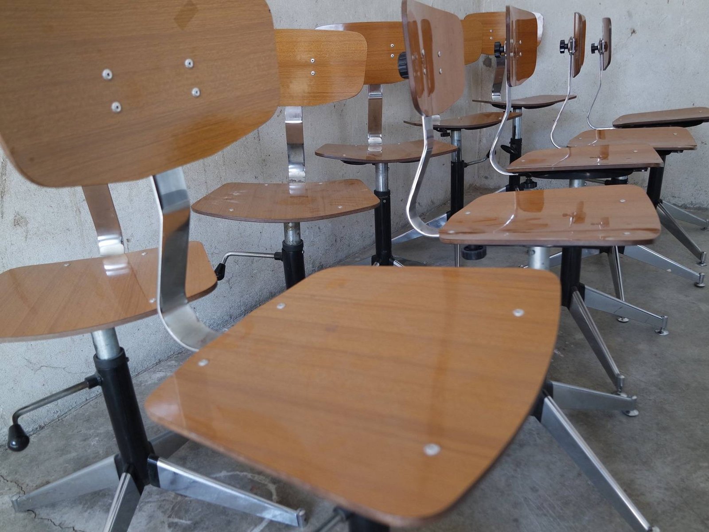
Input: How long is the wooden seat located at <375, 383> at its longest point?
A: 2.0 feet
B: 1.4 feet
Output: B: 1.4 feet
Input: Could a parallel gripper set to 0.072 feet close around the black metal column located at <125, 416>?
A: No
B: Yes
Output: A: No
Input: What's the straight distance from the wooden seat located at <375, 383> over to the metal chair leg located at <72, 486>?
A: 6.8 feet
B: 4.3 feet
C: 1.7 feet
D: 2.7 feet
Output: D: 2.7 feet
